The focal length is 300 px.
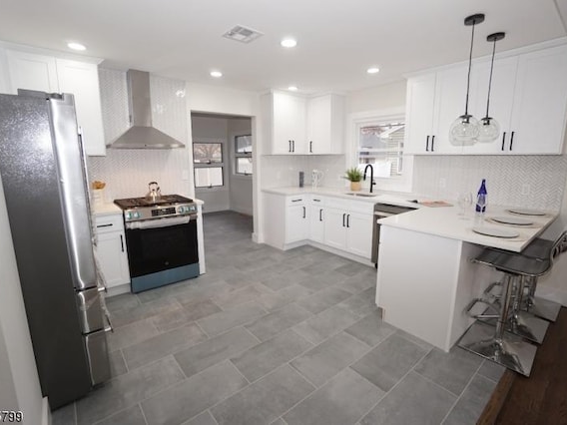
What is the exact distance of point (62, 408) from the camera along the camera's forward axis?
1.84 m

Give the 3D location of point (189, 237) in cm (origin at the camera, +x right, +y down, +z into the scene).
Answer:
(-114, 31, 359)

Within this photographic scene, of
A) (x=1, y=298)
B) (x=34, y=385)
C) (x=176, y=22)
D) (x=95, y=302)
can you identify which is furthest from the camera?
(x=176, y=22)

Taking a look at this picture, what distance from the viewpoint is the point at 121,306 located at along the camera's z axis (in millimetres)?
3055

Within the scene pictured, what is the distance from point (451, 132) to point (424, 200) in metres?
1.55

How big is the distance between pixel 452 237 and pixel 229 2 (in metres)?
2.24

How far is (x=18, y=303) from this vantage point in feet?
4.93

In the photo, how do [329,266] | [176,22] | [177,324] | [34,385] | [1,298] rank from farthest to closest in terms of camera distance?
[329,266] → [177,324] → [176,22] → [34,385] → [1,298]

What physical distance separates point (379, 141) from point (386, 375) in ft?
11.2

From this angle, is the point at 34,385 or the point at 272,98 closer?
the point at 34,385

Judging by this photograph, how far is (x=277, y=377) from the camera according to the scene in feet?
6.77

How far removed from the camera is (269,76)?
3.77m

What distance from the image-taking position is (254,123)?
495cm

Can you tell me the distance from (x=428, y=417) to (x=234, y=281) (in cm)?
240

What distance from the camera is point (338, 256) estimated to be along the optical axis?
14.6 ft

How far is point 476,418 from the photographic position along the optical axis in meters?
1.72

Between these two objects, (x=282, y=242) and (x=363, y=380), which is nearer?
(x=363, y=380)

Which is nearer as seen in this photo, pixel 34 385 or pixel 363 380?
pixel 34 385

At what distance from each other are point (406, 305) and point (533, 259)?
1020 mm

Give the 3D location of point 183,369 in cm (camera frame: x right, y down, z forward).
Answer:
(-72, 114, 215)

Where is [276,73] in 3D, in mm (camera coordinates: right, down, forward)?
(-89, -1706, 3629)

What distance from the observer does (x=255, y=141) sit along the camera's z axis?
498cm

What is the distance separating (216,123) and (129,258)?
16.9 feet
